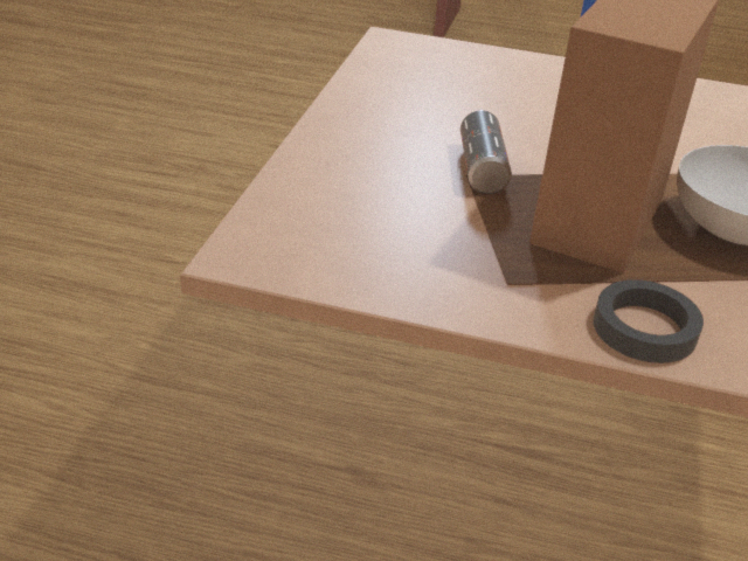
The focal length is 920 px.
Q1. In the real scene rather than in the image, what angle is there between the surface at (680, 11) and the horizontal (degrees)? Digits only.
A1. 0

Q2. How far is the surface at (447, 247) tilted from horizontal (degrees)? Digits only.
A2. 0

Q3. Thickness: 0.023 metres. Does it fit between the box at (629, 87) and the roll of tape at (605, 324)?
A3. yep

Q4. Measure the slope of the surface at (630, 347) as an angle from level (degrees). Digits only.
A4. 90

